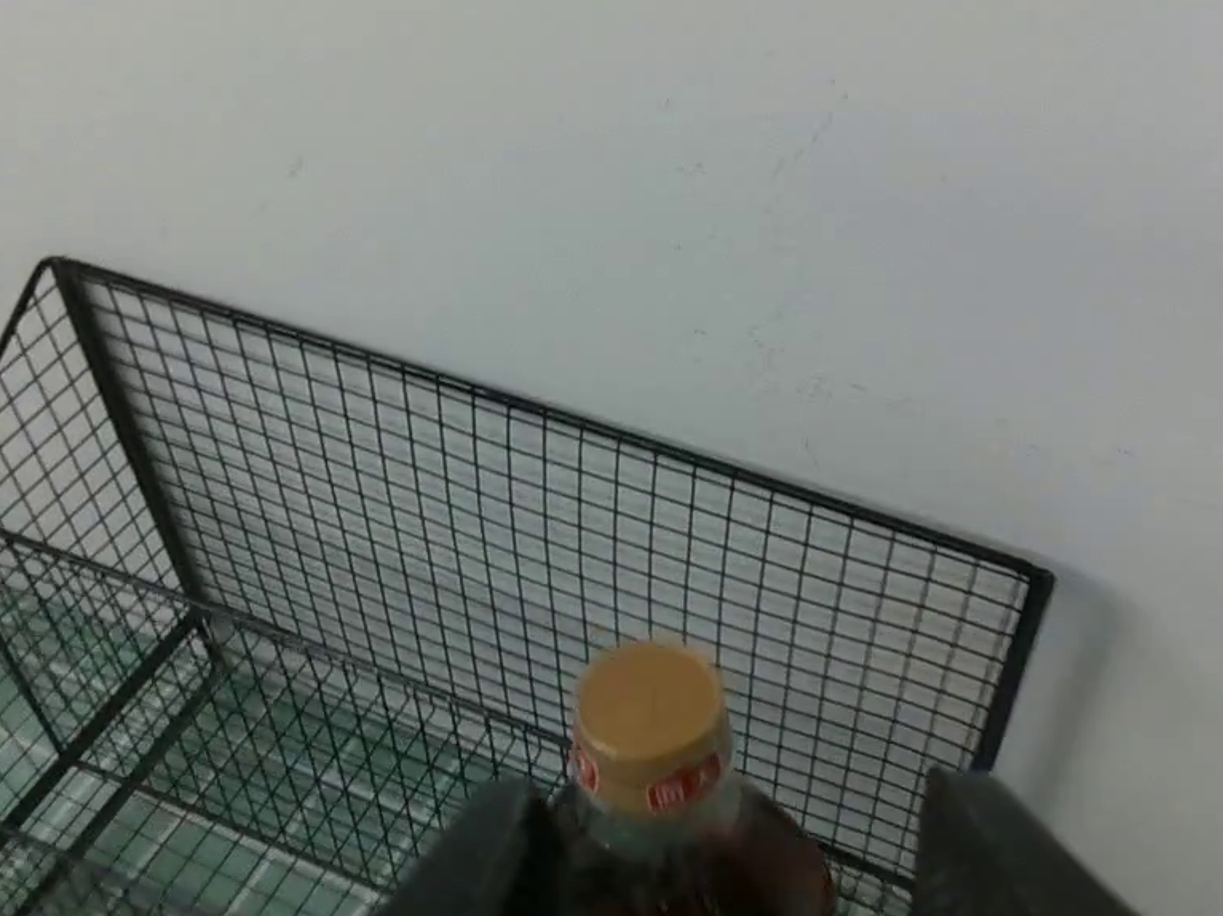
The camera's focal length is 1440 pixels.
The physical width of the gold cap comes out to 3.2 centimeters.
